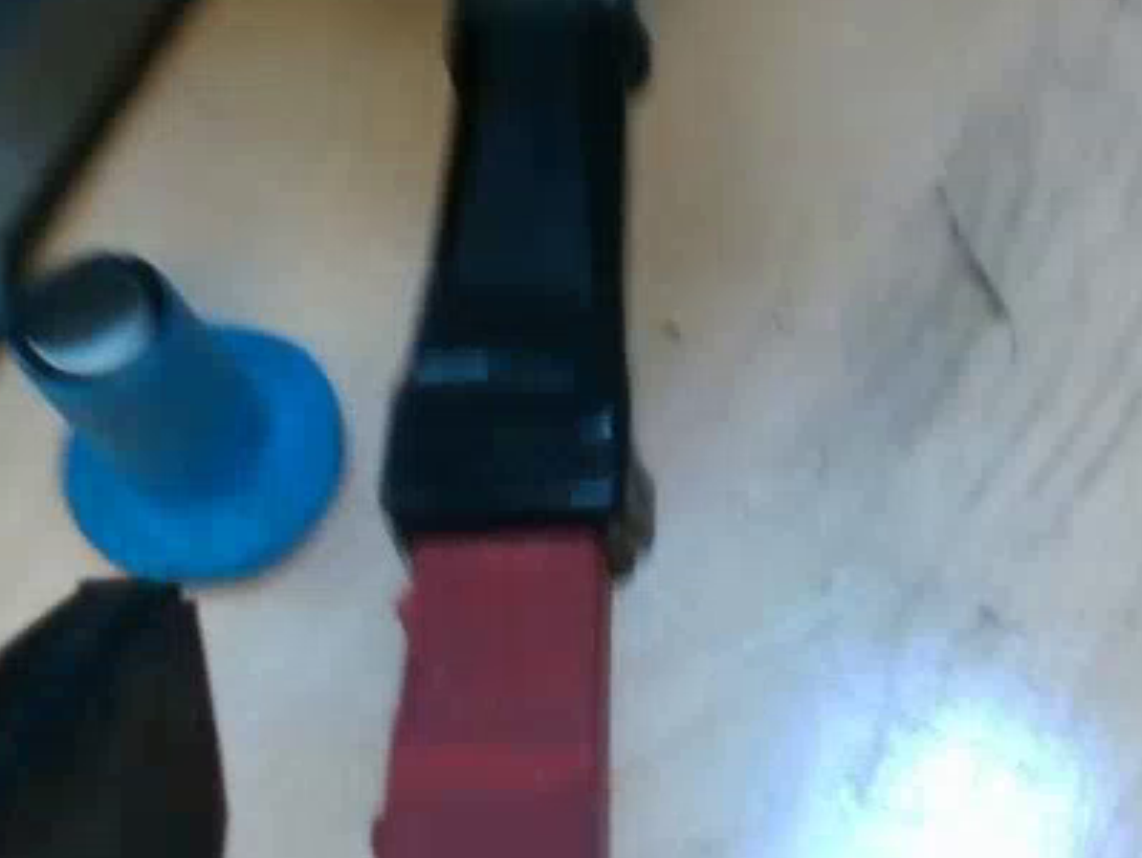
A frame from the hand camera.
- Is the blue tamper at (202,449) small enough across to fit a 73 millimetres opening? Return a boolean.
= true
